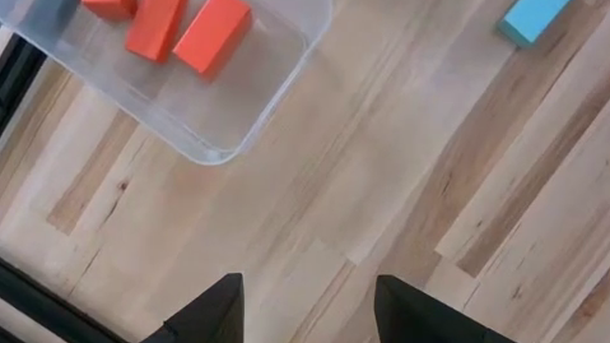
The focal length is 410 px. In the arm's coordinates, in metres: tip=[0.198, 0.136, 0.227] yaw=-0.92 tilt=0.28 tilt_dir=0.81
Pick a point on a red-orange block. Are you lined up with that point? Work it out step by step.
Red-orange block: at (222, 23)
Spot straight below the gripper: (309, 225)
Error right in the picture ≈ -0.065 m
Error up in the picture ≈ 0.152 m
Picture right, in the arm's axes = (cos(yaw), sin(yaw)) = (cos(-0.92), sin(-0.92)) = (0.606, -0.796)
Picture up, in the arm's axes = (-sin(yaw), cos(yaw)) = (0.796, 0.606)
Move = error right × picture right + error up × picture up = -0.065 × (0.606, -0.796) + 0.152 × (0.796, 0.606) = (0.082, 0.144) m
Target = tip + move = (0.198, 0.136) + (0.082, 0.144) = (0.280, 0.280) m
Length of the move = √(0.082² + 0.144²) = 0.166 m
Lined up (within 0.02 m)? 0.166 ≥ 0.02, so no
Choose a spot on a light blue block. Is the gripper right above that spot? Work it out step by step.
Light blue block: at (518, 27)
Spot straight below the gripper: (309, 225)
Error right in the picture ≈ 0.161 m
Error up in the picture ≈ 0.154 m
Picture right, in the arm's axes = (cos(yaw), sin(yaw)) = (cos(-0.92), sin(-0.92)) = (0.606, -0.796)
Picture up, in the arm's axes = (-sin(yaw), cos(yaw)) = (0.796, 0.606)
Move = error right × picture right + error up × picture up = 0.161 × (0.606, -0.796) + 0.154 × (0.796, 0.606) = (0.220, -0.035) m
Target = tip + move = (0.198, 0.136) + (0.220, -0.035) = (0.418, 0.101) m
Length of the move = √(0.220² + (-0.035)²) = 0.223 m
Lined up (within 0.02 m)? 0.223 ≥ 0.02, so no
